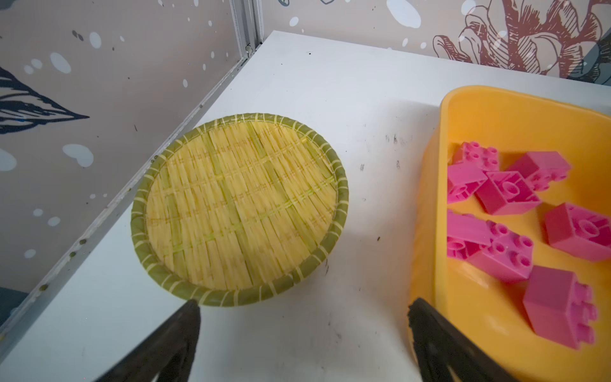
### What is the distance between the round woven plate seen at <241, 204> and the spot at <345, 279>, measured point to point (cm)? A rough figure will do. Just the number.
11

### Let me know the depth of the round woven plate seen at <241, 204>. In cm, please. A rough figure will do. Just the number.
19

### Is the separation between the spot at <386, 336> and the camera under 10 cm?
Nope

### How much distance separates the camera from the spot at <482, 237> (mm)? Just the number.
153

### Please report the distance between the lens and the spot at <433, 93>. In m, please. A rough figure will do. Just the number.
0.31

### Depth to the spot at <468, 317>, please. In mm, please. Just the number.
152

